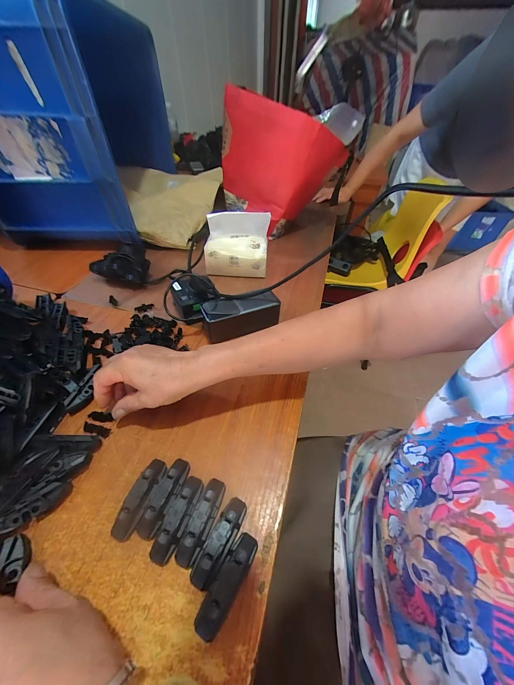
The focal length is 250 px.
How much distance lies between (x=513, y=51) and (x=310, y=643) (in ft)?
4.330

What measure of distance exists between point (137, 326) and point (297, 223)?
0.576 meters

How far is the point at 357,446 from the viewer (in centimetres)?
41.0

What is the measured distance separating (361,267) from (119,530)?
1072 mm

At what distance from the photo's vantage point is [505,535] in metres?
0.153

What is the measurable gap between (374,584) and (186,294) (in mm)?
453

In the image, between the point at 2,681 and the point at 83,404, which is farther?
the point at 83,404

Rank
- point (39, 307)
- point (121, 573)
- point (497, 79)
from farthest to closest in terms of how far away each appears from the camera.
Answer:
point (497, 79) → point (39, 307) → point (121, 573)

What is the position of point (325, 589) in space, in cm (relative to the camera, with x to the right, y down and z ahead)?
(8.4, 30.0, 30.3)

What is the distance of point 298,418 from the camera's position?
1.091 feet

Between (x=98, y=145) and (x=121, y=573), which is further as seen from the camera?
(x=98, y=145)

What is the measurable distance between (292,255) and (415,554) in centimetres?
60.2

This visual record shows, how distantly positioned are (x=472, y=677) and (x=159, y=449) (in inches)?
11.61

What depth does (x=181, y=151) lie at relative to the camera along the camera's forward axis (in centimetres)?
119.2

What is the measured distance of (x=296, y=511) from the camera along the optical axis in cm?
35.9

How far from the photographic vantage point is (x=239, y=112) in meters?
0.591

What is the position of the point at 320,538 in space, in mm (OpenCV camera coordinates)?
(87, 267, 340)

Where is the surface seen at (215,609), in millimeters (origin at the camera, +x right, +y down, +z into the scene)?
(-33, 214, 199)

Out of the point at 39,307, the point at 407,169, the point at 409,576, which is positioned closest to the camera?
the point at 409,576

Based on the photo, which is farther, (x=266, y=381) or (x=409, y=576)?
(x=266, y=381)

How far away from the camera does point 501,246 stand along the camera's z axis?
0.629 ft

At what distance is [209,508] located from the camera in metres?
0.247

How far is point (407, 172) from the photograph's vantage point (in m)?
1.130
